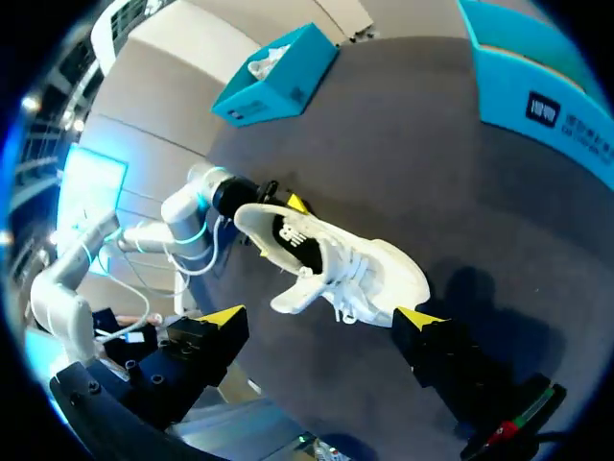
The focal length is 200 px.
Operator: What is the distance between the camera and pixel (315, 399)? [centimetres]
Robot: 28.0
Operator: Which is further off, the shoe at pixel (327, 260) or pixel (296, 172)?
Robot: pixel (296, 172)
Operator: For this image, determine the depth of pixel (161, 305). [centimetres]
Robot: 182.3
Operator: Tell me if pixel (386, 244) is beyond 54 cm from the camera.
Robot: nope
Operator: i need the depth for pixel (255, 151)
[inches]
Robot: 20.7
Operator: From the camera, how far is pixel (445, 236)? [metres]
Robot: 0.232
